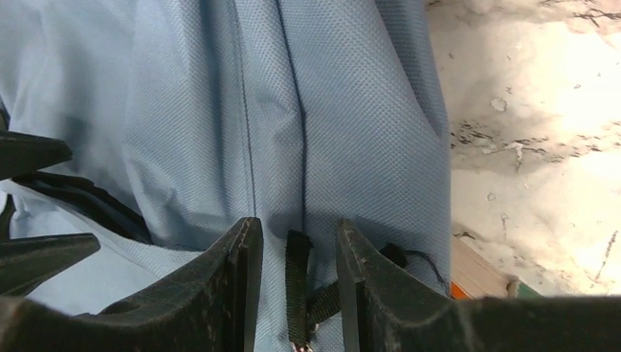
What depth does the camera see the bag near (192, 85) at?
14.8 cm
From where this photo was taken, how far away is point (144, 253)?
20.3 cm
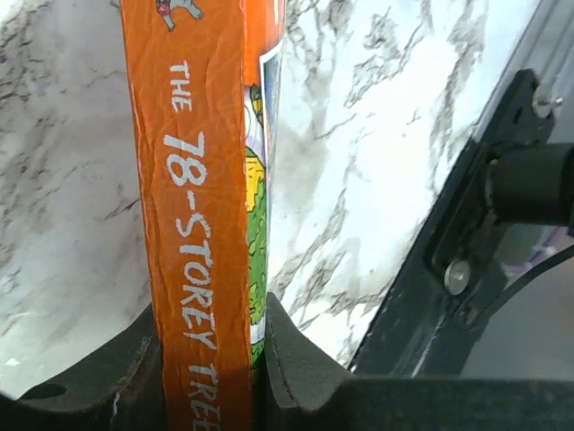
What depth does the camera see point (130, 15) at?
7.6 cm
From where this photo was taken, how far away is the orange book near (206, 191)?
8.3 cm
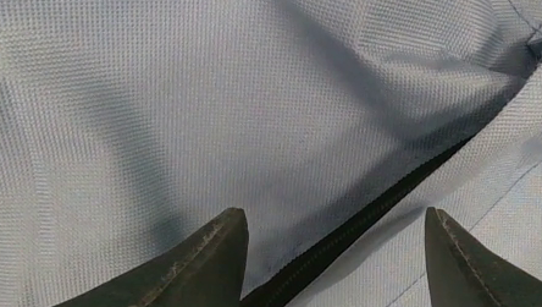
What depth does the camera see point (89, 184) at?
15.8 cm
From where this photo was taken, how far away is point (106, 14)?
14.9 cm
